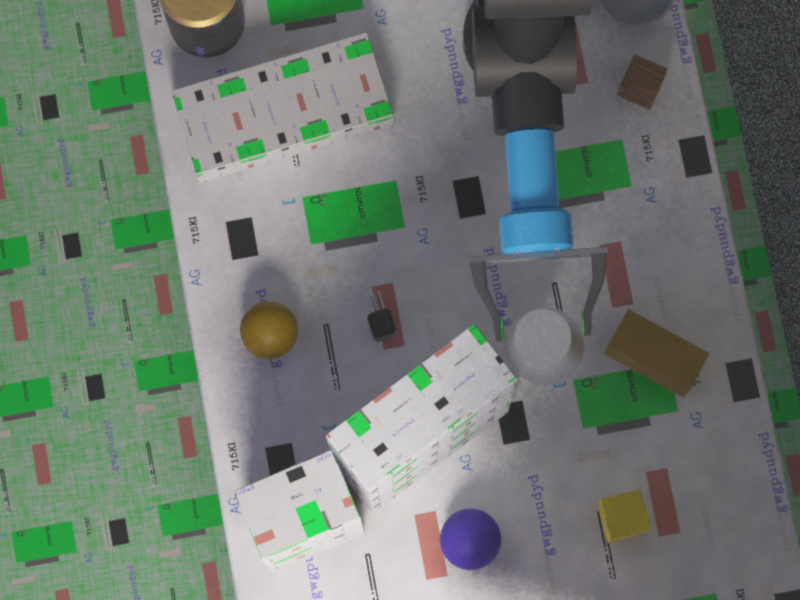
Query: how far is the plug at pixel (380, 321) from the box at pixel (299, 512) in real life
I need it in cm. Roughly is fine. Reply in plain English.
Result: Estimated: 24 cm.
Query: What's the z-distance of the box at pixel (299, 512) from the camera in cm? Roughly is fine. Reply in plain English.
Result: The box at pixel (299, 512) sits about 211 cm away.
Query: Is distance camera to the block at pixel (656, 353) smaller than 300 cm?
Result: Yes
